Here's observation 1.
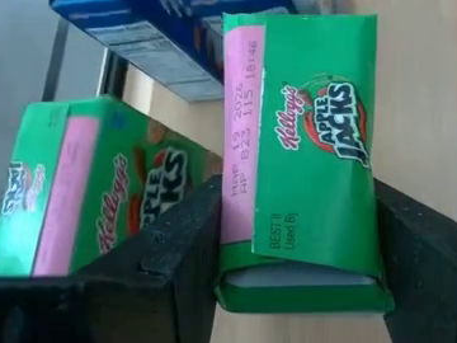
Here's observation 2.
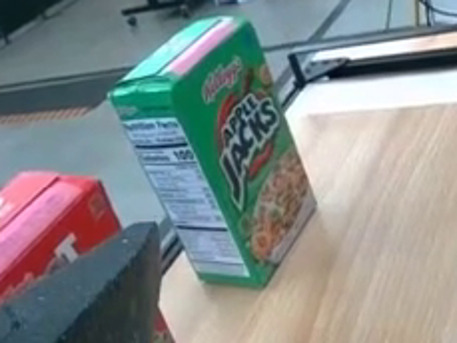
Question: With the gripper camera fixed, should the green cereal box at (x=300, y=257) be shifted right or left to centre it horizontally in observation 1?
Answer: Left.

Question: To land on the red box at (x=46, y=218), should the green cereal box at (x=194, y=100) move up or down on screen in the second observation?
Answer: Down.

